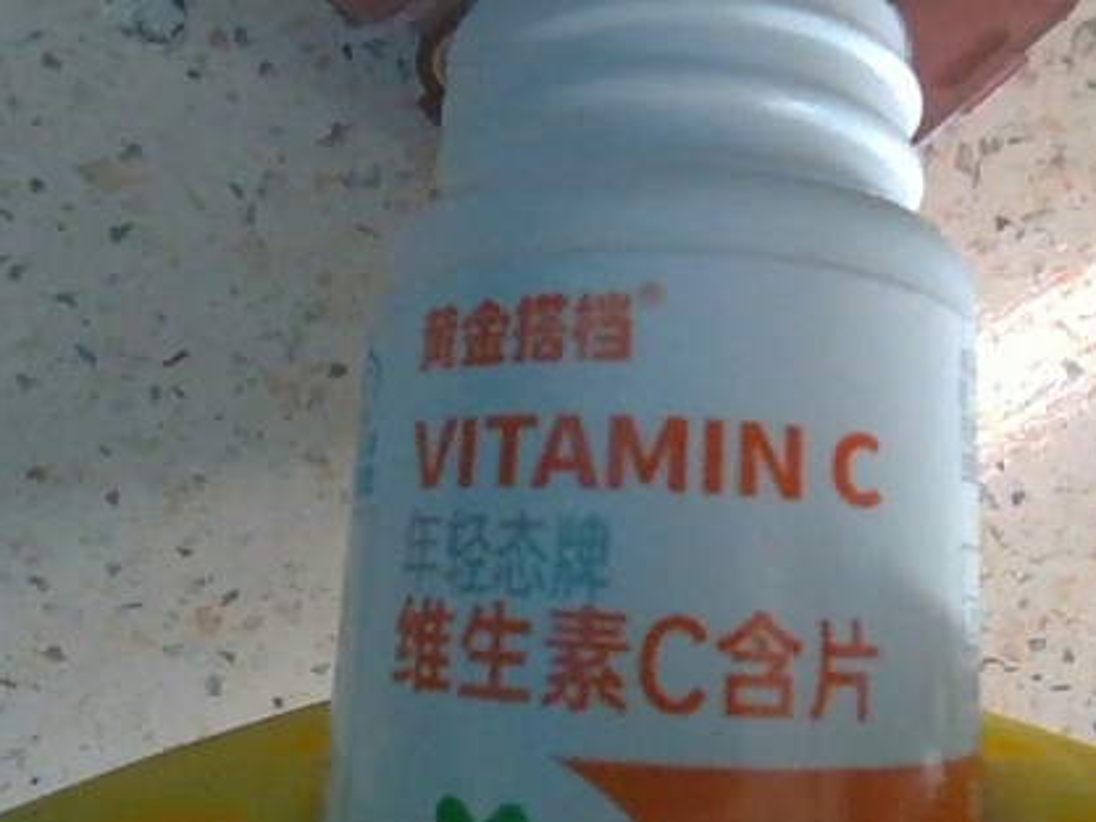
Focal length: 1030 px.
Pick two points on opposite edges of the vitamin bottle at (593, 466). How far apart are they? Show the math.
Physical span ≈ 3.8 cm
Opposite edges: (356, 466), (976, 466)
Apparent span = 976 - 356 = 620 px
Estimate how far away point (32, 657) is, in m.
0.123
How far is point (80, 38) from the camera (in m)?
0.105
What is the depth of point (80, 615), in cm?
12.3
